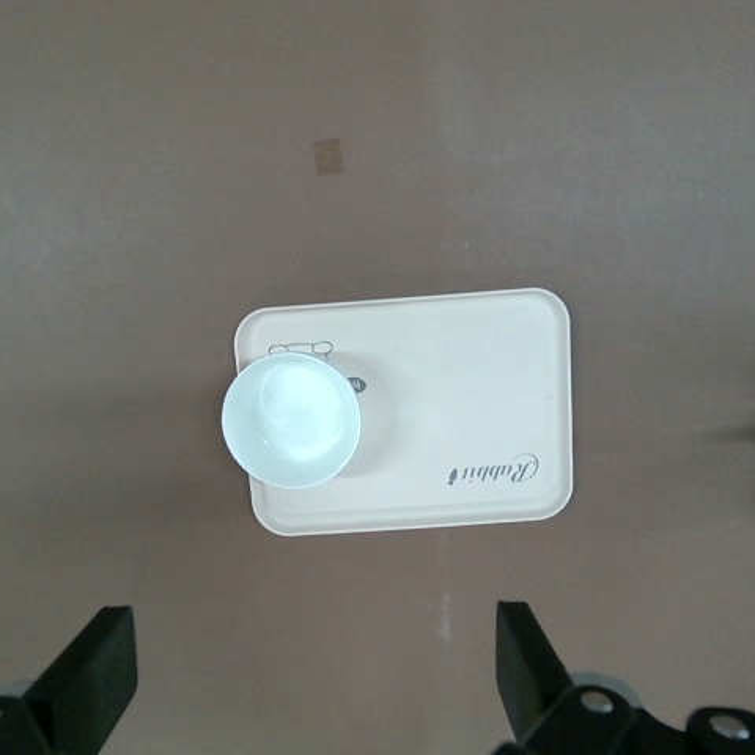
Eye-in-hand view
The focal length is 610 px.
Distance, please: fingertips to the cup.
approximately 15.8 in
